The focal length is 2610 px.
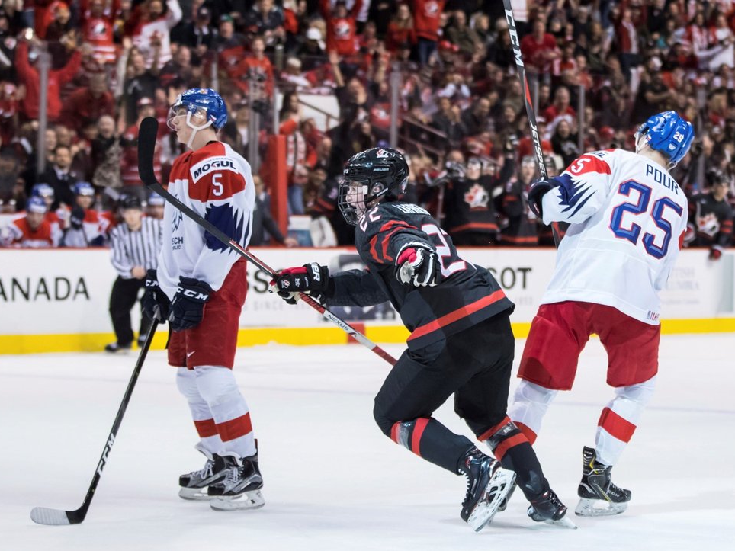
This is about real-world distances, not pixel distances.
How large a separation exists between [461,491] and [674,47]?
69.8 ft

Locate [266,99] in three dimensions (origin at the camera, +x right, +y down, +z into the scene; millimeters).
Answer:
(-780, -1359, 20156)

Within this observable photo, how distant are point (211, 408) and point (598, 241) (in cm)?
130

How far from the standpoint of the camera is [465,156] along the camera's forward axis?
72.8 ft

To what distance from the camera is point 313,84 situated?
20.7 meters

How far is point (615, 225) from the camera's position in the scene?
7817 millimetres

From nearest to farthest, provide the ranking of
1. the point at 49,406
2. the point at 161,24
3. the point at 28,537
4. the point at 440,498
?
the point at 28,537
the point at 440,498
the point at 49,406
the point at 161,24

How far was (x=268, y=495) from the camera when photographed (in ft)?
27.4

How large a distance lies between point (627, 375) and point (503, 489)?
3.54 ft

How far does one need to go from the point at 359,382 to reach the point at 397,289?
7909 millimetres

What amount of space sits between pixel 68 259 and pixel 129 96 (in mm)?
1365

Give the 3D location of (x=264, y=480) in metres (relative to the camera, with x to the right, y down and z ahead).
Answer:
(-0.35, 0.70, 8.92)

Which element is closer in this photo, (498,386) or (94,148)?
(498,386)

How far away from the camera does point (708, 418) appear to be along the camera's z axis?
12.2 m

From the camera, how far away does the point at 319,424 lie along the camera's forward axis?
11.6 metres

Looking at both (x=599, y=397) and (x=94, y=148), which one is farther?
(x=94, y=148)

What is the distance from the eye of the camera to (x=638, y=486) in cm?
866

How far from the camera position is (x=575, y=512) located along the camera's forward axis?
7.70 m

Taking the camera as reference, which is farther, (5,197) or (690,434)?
(5,197)

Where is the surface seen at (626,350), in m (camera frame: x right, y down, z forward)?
(0.78, 0.22, 7.82)

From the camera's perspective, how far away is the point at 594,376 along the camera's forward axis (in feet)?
51.5

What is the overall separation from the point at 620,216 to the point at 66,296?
36.5 feet

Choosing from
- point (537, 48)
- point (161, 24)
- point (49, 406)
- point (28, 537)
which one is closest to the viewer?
point (28, 537)
